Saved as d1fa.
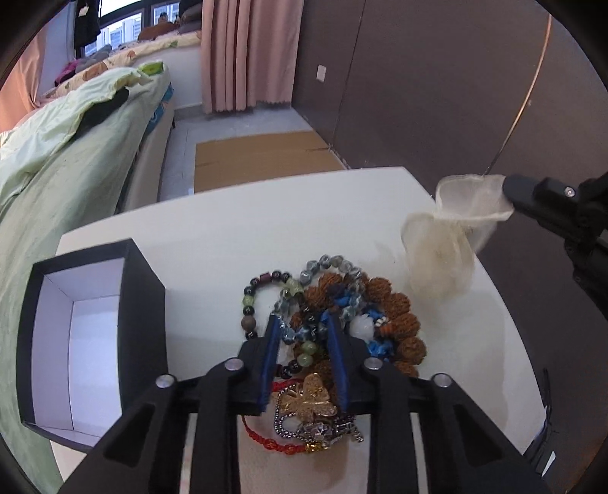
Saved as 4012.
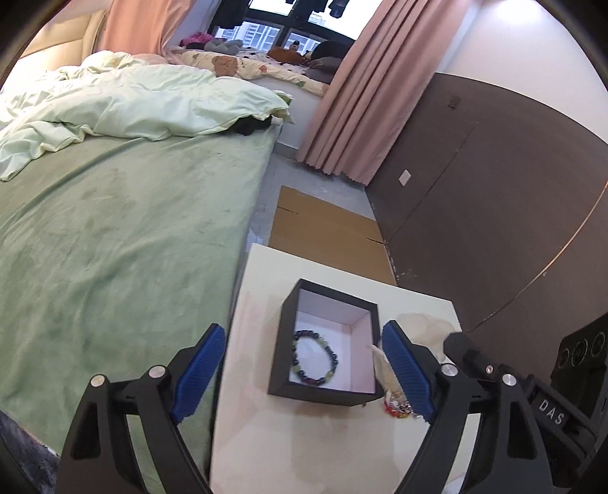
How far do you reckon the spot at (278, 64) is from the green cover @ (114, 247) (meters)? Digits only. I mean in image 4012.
2.033

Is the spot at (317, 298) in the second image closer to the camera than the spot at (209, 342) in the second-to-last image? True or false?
false

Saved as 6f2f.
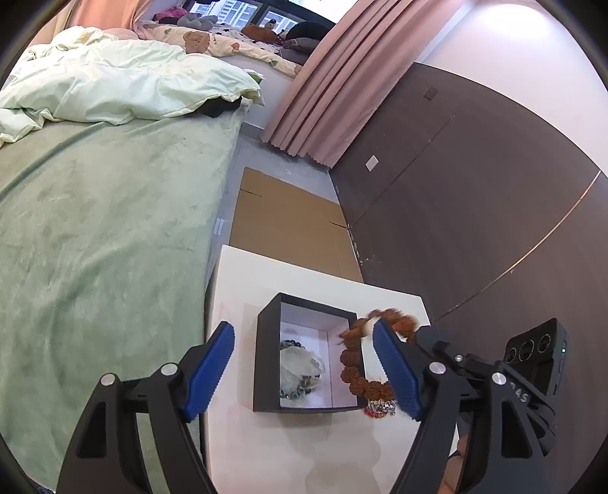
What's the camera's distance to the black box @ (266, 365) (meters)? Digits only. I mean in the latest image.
0.203

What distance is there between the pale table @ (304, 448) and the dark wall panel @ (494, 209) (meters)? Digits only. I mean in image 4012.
0.970

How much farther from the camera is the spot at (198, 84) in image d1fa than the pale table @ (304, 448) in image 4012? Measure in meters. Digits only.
0.894

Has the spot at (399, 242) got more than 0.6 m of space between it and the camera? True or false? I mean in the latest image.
true

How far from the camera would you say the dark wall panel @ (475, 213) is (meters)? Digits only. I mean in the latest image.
0.703

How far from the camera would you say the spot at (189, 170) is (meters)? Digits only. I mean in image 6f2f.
0.363

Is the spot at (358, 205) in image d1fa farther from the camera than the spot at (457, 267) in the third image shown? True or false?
false

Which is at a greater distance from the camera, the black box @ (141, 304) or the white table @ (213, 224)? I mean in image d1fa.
white table

